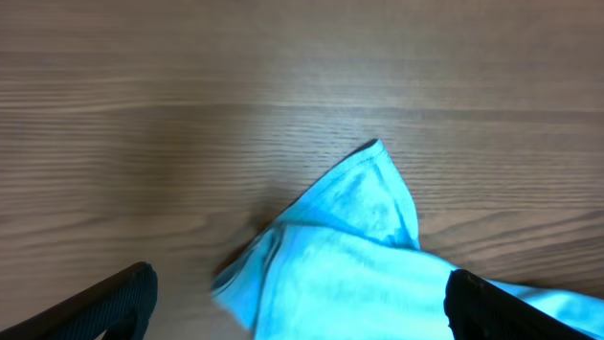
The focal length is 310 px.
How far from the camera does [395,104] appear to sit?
27.0 cm

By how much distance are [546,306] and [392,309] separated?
14.8cm

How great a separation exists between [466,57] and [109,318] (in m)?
0.310

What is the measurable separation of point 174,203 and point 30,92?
5.36 inches

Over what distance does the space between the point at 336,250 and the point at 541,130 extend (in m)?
0.223

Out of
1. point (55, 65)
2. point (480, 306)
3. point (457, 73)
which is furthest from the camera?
point (457, 73)

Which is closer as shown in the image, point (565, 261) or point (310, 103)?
point (310, 103)

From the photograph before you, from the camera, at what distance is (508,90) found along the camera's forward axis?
281mm

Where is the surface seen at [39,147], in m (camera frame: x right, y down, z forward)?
(-0.203, -0.017, 0.239)

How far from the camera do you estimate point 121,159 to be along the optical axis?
0.247m

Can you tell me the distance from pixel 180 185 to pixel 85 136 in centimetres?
8.1

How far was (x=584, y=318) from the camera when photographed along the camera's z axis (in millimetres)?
290

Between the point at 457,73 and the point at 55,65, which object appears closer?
the point at 55,65

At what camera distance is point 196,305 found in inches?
10.22

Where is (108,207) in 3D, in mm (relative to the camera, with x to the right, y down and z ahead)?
(-154, 30, 247)

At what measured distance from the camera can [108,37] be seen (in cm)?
24.1

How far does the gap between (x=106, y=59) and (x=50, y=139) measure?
7.6cm

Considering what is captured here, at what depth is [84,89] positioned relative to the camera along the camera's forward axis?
24.1 centimetres

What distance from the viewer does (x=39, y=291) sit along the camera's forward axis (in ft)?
0.802

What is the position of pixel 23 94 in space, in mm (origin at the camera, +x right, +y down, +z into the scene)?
(-212, -58, 236)

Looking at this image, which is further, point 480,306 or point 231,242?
point 231,242

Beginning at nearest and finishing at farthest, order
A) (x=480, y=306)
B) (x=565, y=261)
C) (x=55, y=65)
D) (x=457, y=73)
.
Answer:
1. (x=480, y=306)
2. (x=55, y=65)
3. (x=457, y=73)
4. (x=565, y=261)

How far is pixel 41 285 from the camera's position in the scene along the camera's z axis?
244mm
